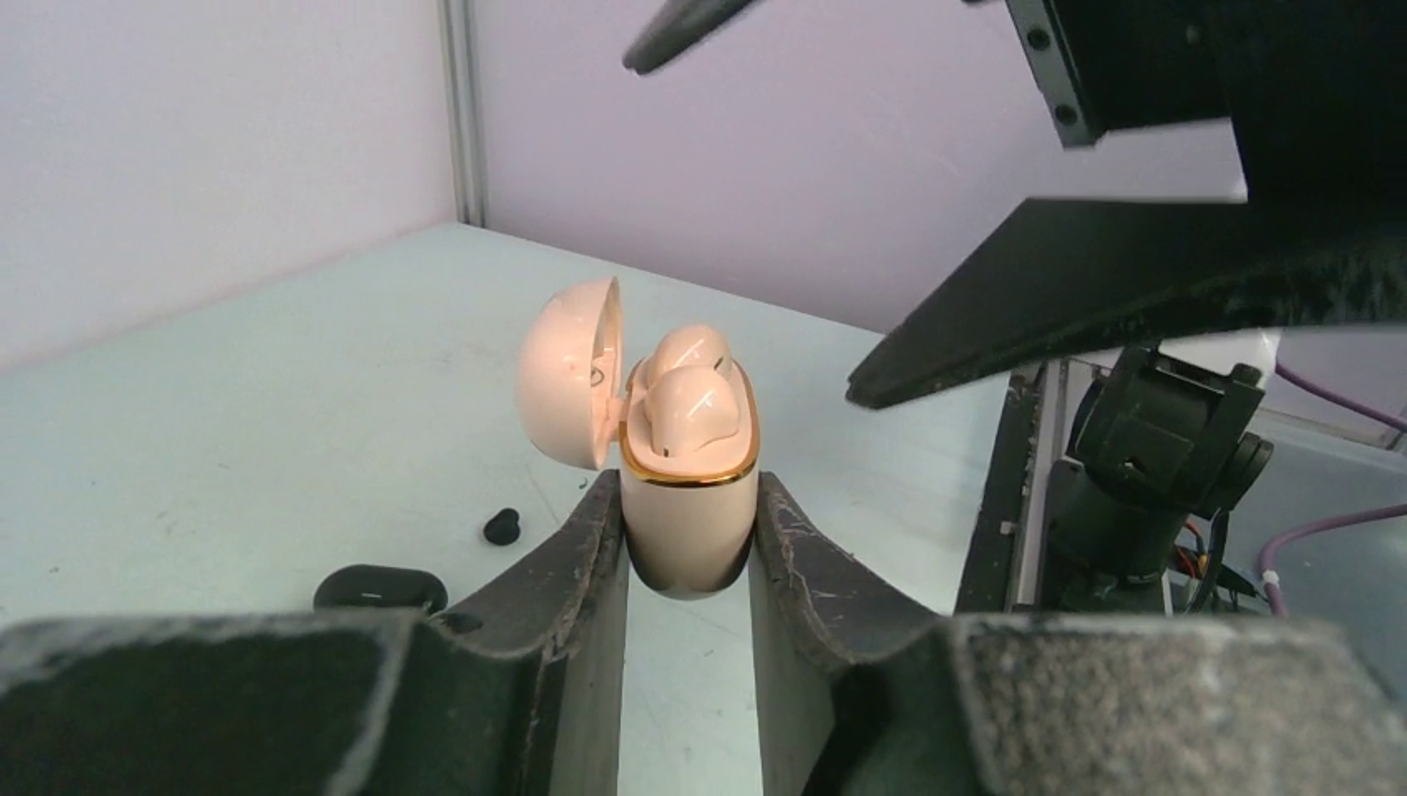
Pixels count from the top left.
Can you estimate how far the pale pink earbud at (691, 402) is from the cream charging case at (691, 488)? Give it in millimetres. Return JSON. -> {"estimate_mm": 13}
